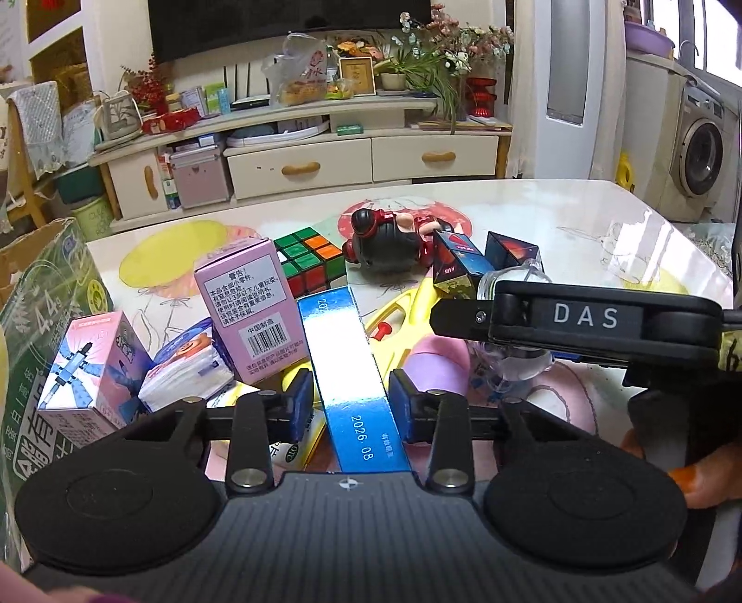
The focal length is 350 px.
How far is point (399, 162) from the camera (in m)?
1.225
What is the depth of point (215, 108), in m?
1.152
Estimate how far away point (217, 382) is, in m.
0.171
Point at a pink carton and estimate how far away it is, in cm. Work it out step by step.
Position in the image: (240, 281)
Edges: (213, 324), (291, 294)
Size in the image = sqrt((291 - 213)**2 + (324 - 294)**2) = 84 px
Actual size ~ 4.5 cm
Depth = focal length * actual size / size in the image = 350 * 4.5 / 84 = 18.8 cm
